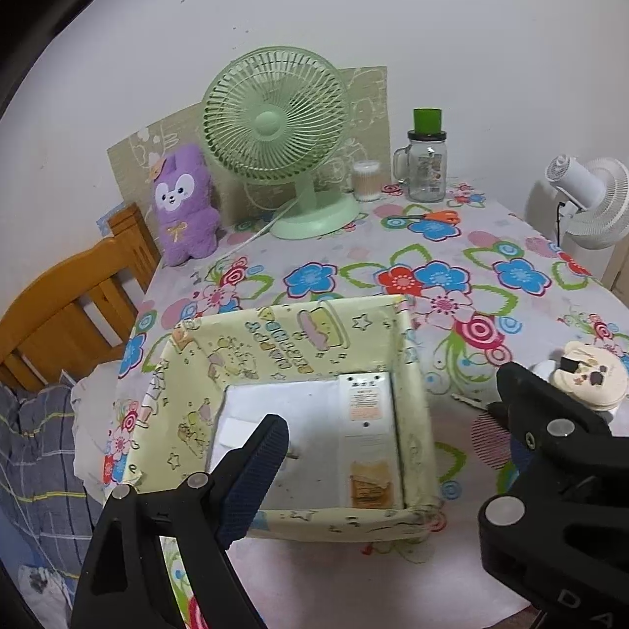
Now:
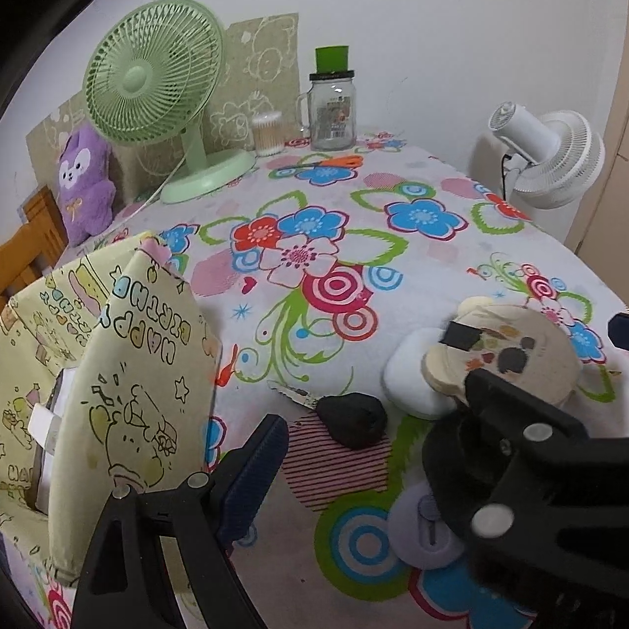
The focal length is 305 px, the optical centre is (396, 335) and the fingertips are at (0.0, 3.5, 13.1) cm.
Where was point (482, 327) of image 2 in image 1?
[579, 360]
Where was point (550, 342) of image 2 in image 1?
[614, 367]
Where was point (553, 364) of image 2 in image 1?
[616, 381]
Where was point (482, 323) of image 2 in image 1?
[578, 358]
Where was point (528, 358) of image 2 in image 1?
[603, 377]
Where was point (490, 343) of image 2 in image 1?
[584, 369]
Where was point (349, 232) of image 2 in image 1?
[475, 287]
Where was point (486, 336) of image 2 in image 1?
[581, 365]
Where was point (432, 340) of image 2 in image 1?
[552, 367]
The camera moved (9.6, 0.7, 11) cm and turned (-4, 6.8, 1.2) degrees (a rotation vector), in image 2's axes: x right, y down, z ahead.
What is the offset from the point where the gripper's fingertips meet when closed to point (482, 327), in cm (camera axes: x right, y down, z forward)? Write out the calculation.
Match in image 1: (579, 360)
Lens distortion: too large to triangulate
Estimated depth ≈ 16.0 cm
Right of the camera = (x - centre x) * depth / focal length = (482 - 396) * 16.0 / 305 = 4.5 cm
Down from the camera = (y - centre y) * depth / focal length = (327 - 335) * 16.0 / 305 = -0.4 cm
Offset = (right, down, depth) - fingertips = (4.5, -0.4, 16.0) - (0.0, 3.5, 13.1) = (4.5, -3.9, 2.9) cm
Would closing now pinch that exact spot? no
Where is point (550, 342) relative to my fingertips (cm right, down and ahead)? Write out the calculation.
Match in image 1: (614, 367)
Lens distortion: too large to triangulate
Estimated depth ≈ 14.9 cm
Right of the camera ≈ 8.2 cm
Down from the camera ≈ 0.4 cm
Offset = (right, down, depth) - fingertips = (8.2, 0.4, 14.9) - (0.0, 3.5, 13.1) = (8.2, -3.1, 1.8) cm
Would closing now pinch that exact spot? no
